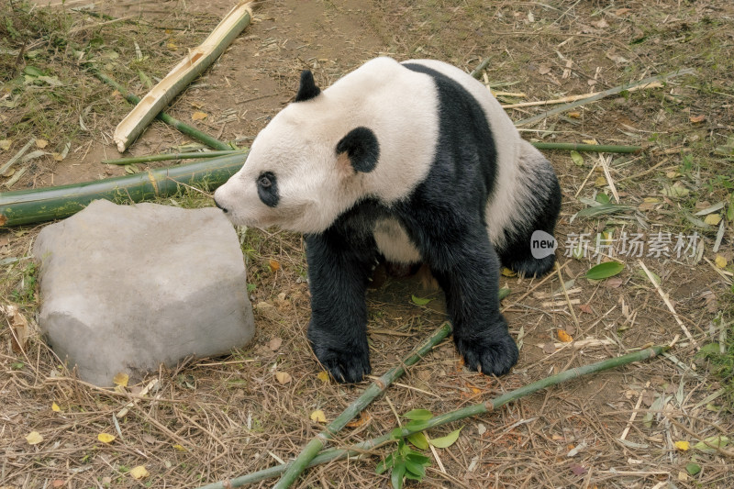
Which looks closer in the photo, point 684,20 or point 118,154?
point 118,154

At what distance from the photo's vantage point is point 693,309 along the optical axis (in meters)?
4.43

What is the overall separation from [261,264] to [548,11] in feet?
13.8

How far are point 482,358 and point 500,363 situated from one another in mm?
110

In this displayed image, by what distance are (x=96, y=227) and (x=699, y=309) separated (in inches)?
151

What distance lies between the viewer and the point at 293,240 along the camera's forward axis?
4.98 metres

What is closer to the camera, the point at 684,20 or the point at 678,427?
the point at 678,427

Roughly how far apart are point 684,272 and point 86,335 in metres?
3.79

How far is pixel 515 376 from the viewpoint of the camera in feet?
13.4

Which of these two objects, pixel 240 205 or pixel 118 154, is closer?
pixel 240 205

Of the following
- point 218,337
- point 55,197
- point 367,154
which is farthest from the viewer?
point 55,197

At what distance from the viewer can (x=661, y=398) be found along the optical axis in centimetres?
393

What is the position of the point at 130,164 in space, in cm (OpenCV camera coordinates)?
(-186, -63, 550)

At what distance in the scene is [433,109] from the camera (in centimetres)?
365

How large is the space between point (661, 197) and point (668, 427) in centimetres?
203

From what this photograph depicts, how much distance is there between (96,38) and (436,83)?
13.9 ft

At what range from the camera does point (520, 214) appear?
15.1ft

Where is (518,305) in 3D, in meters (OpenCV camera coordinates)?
(0.99, 0.40, 4.56)

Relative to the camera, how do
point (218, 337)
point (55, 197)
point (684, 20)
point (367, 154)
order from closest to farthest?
point (367, 154) → point (218, 337) → point (55, 197) → point (684, 20)

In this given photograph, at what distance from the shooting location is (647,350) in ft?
13.5

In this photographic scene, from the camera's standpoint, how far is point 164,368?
4.02 m

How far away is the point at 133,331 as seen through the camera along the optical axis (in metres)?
3.96

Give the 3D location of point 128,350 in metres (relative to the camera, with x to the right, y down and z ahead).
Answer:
(-1.35, 0.60, 3.94)
